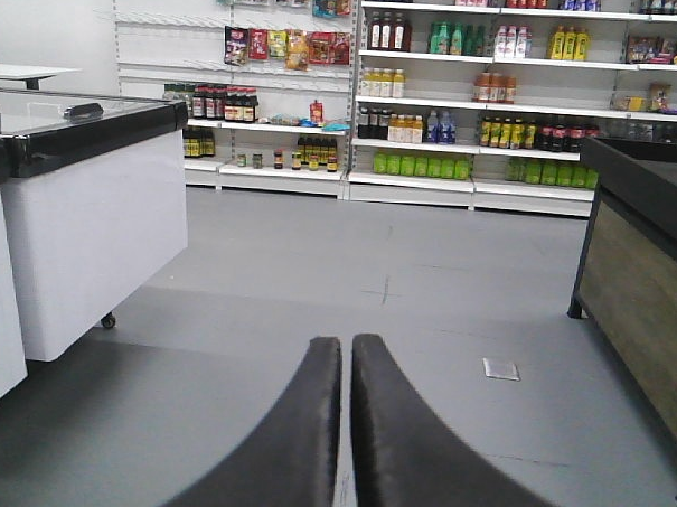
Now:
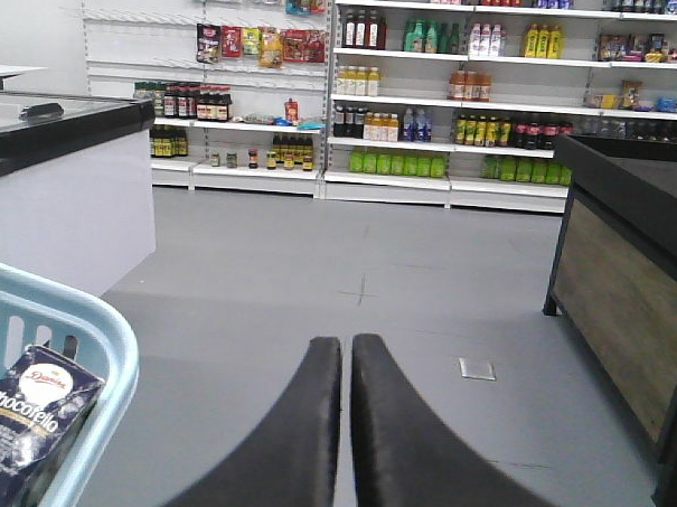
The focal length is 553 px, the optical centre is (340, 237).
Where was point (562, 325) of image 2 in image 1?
[587, 327]
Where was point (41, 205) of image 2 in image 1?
[83, 201]
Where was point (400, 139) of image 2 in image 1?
[424, 141]
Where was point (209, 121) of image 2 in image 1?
[236, 122]
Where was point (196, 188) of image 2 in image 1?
[223, 188]
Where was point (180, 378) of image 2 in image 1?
[209, 372]
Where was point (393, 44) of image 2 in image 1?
[418, 46]
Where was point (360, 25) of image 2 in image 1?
[386, 27]
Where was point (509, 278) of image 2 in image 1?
[533, 280]
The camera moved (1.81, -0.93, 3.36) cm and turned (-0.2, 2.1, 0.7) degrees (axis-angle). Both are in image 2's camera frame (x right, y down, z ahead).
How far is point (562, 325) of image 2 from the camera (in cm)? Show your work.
Same point in image 1: (587, 327)
Lens distortion: small
Without the rotation = (587, 327) rotated by (0.2, -2.1, -0.7) degrees = (564, 321)
Parallax in y = 321 - 325 = -4 px, too small to triangulate
Depth ~ 228.3 cm
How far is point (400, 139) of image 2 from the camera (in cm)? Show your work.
Same point in image 1: (424, 141)
Lens distortion: small
Without the rotation = (424, 141) rotated by (0.2, -2.1, -0.7) degrees = (402, 139)
Parallax in x = 402 - 400 = 2 px, too small to triangulate
Depth ~ 390.4 cm
